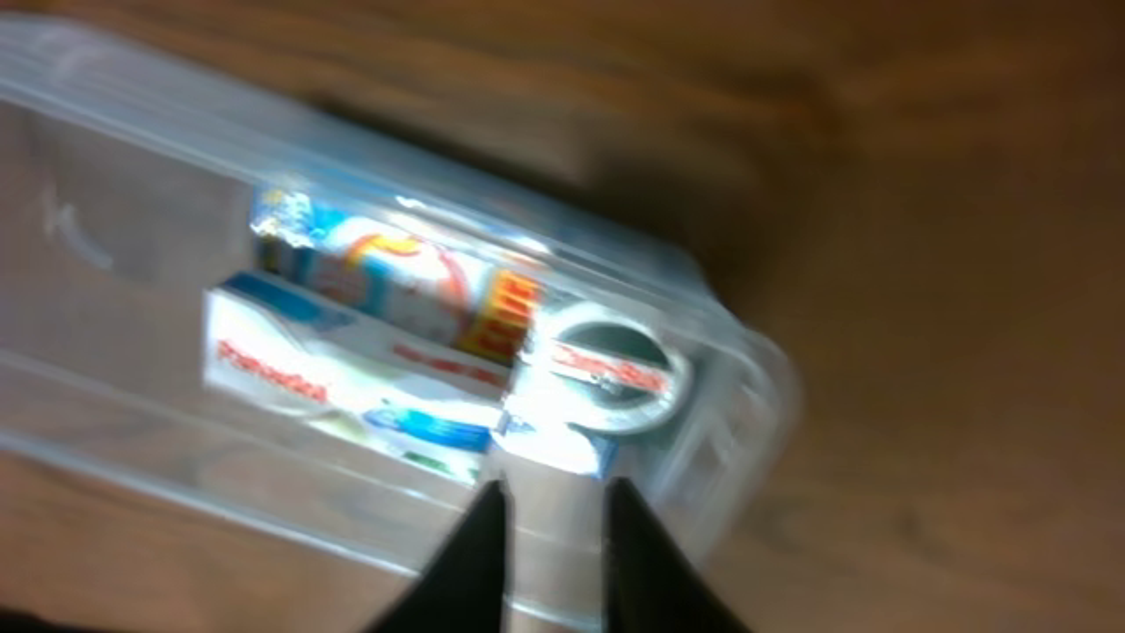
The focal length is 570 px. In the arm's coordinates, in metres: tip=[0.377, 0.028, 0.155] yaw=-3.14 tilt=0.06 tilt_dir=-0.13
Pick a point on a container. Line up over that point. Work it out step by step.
Container: at (146, 143)
Going straight down, the gripper lands at: (583, 251)
Offset right in the picture ≈ -0.192 m
Offset up in the picture ≈ 0.037 m
Picture right, in the arm's axes = (cos(yaw), sin(yaw)) = (cos(-3.14), sin(-3.14)) = (-1.000, -0.002)
Picture up, in the arm's axes = (-sin(yaw), cos(yaw)) = (0.002, -1.000)
Move = offset right · picture right + offset up · picture up = -0.192 · (-1.000, -0.002) + 0.037 · (0.002, -1.000) = (0.192, -0.037) m
New position = tip + move = (0.377, 0.028) + (0.192, -0.037) = (0.569, -0.009) m
Distance to move = √(0.192² + (-0.037)²) = 0.196 m
Lined up before moving (within 0.02 m)? 0.196 ≥ 0.02, so no
